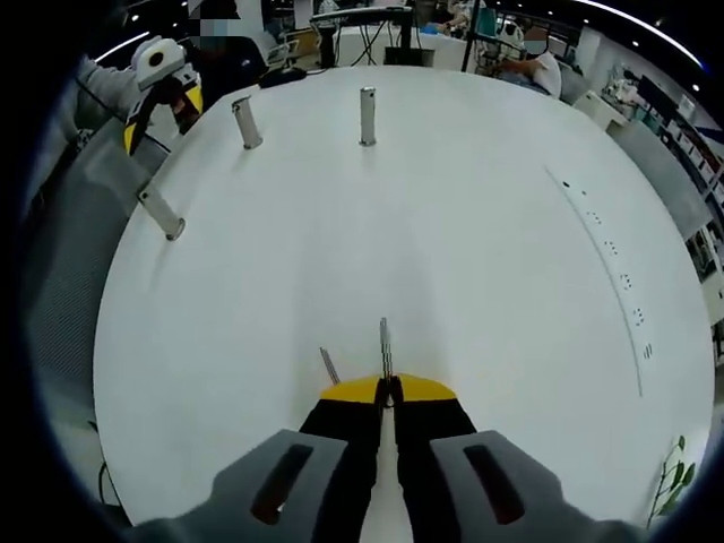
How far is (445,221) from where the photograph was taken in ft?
0.57

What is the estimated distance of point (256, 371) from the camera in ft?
0.40

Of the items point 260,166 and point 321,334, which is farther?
point 260,166

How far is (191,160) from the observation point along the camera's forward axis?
0.24m

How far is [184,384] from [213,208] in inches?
6.23

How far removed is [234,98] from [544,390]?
0.68 meters

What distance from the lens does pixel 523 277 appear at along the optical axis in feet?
0.50

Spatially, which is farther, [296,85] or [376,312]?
[296,85]

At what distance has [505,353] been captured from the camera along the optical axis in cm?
12.7

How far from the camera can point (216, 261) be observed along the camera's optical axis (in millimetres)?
156

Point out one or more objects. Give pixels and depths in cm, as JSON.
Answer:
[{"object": "loose cotter pin", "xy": [328, 364], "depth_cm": 12.5}, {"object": "held cotter pin", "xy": [384, 339], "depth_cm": 13.3}]

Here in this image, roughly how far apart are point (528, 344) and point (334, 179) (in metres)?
0.20

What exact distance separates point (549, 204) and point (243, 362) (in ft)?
0.97

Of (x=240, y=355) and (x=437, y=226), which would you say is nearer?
(x=240, y=355)

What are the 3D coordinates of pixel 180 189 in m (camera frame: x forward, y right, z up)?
(0.205, -0.240, 0.102)

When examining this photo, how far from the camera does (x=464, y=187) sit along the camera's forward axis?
0.641 ft

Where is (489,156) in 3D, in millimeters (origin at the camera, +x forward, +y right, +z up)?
(224, 126, 130)

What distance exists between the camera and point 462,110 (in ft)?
0.94
